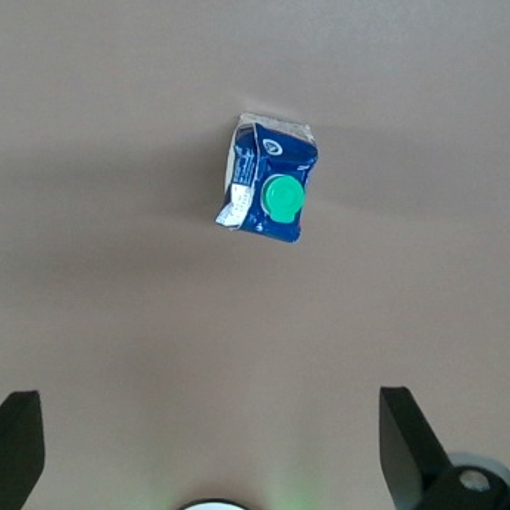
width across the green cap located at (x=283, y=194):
3.2 centimetres
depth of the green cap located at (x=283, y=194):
43.2 centimetres
